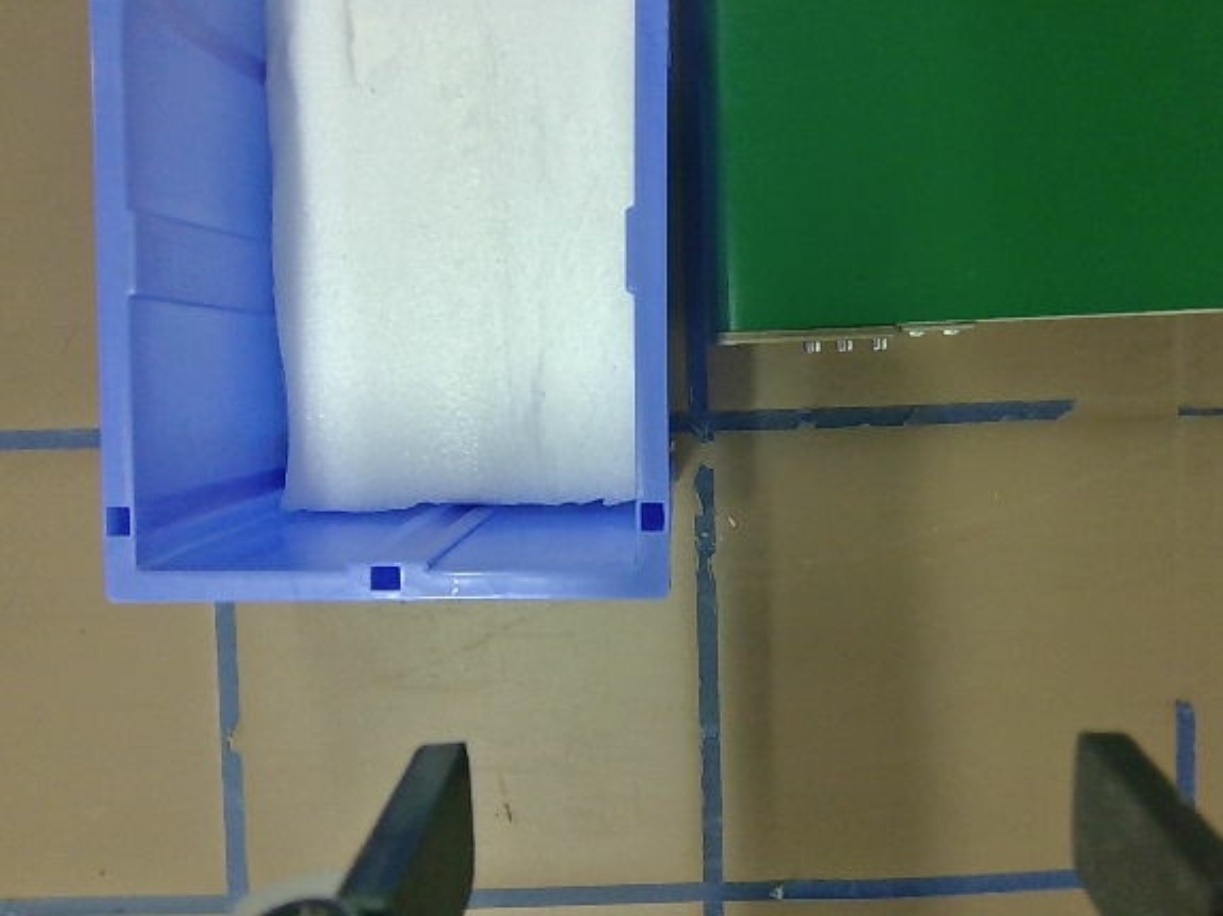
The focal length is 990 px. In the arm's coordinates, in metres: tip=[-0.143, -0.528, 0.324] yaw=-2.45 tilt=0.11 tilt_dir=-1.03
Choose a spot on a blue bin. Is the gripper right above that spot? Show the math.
Blue bin: at (192, 373)
Where the gripper would land: (708, 524)
Error right in the image ≈ -0.205 m
Error up in the image ≈ 0.075 m
Image right, in the arm's axes = (cos(yaw), sin(yaw)) = (cos(-2.45), sin(-2.45)) = (-0.770, -0.638)
Image up, in the arm's axes = (-sin(yaw), cos(yaw)) = (0.638, -0.770)
Move = error right · image right + error up · image up = -0.205 · (-0.770, -0.638) + 0.075 · (0.638, -0.770) = (0.206, 0.073) m
Target = tip + move = (-0.143, -0.528) + (0.206, 0.073) = (0.063, -0.455) m
Length of the move = √(0.206² + 0.073²) = 0.219 m
Lined up (within 0.02 m)? 0.219 ≥ 0.02, so no
